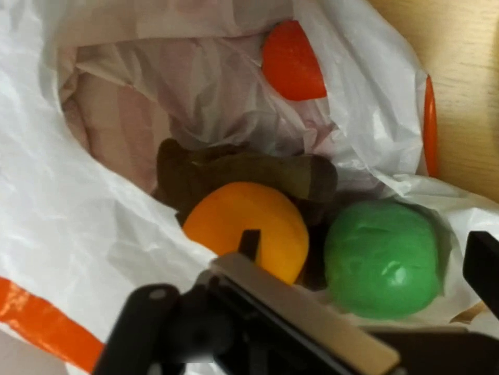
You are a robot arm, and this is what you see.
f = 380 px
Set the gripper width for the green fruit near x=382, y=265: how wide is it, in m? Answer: 0.071
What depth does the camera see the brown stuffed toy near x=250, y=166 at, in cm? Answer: 24.1
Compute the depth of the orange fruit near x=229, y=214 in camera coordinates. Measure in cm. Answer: 20.6
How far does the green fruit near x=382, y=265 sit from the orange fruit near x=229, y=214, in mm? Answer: 95
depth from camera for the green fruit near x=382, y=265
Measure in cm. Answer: 22.7
